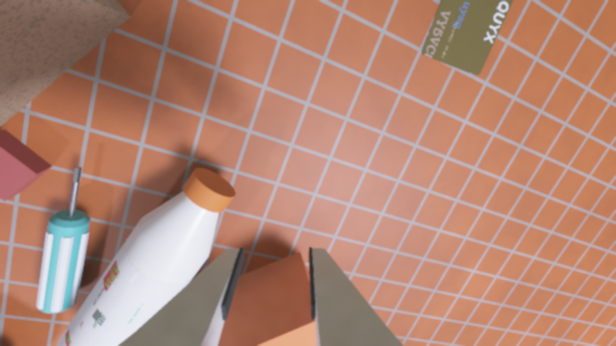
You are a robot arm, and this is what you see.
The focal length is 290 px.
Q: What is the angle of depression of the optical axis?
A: 67 deg
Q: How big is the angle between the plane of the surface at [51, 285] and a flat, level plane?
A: 9 deg
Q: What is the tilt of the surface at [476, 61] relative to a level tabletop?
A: 0 deg
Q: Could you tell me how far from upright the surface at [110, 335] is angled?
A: 88 deg
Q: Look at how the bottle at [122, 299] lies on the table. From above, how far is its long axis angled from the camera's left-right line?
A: 52 deg
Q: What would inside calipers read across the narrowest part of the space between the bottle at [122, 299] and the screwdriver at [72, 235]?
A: 0.7 cm
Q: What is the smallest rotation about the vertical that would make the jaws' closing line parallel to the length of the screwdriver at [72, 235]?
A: 70 deg
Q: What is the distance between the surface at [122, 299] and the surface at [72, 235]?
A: 5.4 cm
